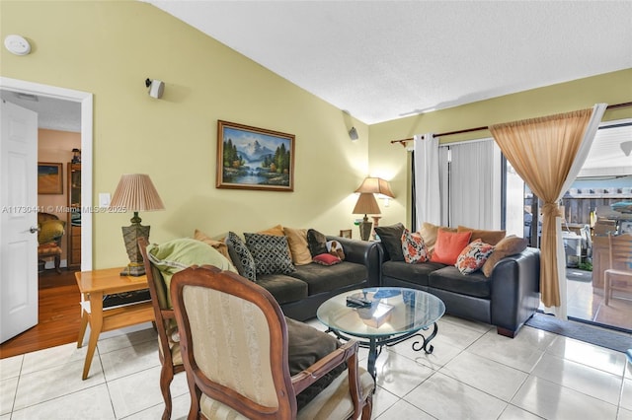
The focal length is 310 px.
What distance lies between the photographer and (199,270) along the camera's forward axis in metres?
1.00

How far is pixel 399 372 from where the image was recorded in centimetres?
215

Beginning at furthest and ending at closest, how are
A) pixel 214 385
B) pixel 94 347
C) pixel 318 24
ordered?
pixel 318 24 > pixel 94 347 > pixel 214 385

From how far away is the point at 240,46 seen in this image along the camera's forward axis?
10.8 ft

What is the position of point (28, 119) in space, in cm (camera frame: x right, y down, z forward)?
(-259, -81, 275)

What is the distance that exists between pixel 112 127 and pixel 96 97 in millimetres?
265

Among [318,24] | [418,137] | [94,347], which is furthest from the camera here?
[418,137]

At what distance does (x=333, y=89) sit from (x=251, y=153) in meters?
1.36

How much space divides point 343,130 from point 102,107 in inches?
118

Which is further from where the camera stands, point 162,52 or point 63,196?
point 63,196

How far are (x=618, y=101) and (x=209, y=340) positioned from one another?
12.9 ft

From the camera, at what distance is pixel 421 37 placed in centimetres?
270

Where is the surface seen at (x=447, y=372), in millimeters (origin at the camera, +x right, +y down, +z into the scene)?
(929, 1145, 2156)

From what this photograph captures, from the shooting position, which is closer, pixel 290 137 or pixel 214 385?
pixel 214 385

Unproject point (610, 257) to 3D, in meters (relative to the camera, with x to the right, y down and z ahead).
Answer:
(2.94, 0.48, 3.05)

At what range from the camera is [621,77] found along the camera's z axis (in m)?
2.84

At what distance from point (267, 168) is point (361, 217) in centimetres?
189

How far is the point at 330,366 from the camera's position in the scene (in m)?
1.09

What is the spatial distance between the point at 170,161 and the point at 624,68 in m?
4.33

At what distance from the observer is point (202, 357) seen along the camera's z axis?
3.73 feet

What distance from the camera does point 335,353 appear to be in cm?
113

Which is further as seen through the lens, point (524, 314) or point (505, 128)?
point (505, 128)

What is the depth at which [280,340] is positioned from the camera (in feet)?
2.83
